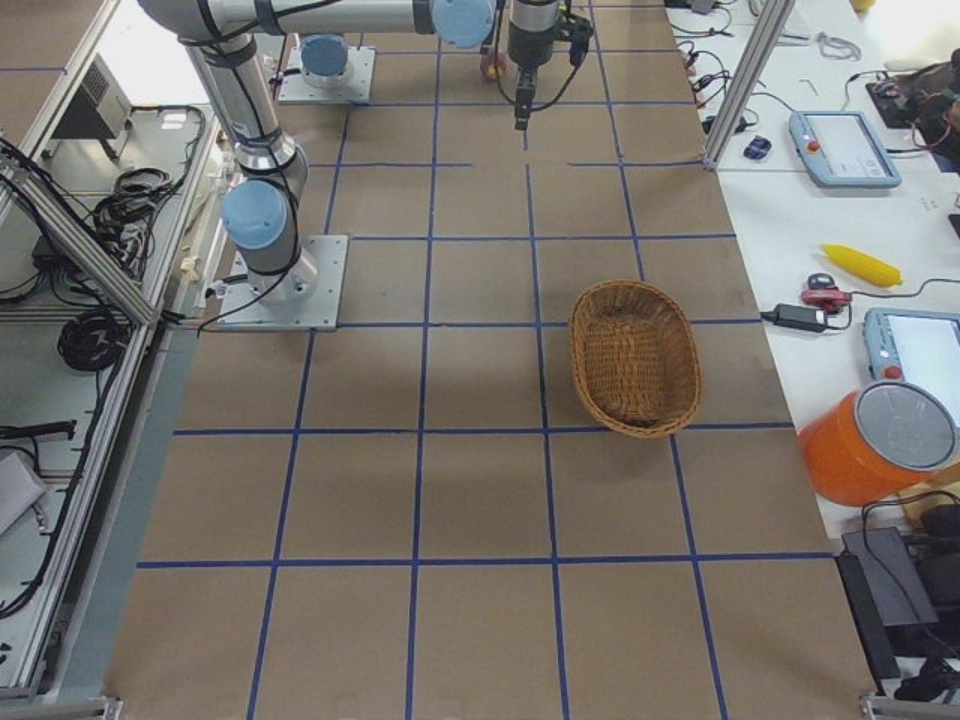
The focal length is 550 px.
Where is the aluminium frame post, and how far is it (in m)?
(768, 35), 1.100 m
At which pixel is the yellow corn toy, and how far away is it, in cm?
(855, 264), 130.8 cm
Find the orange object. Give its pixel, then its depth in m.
(879, 441), 0.912 m
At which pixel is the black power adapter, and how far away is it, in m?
(785, 312), 1.259 m
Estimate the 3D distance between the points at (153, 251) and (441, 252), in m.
1.46
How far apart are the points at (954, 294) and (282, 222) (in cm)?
152.8
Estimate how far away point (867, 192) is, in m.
1.46
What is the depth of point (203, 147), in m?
2.42
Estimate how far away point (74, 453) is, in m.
1.73
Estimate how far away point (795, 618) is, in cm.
89.8
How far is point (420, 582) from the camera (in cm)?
93.0
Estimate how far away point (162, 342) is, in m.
2.09
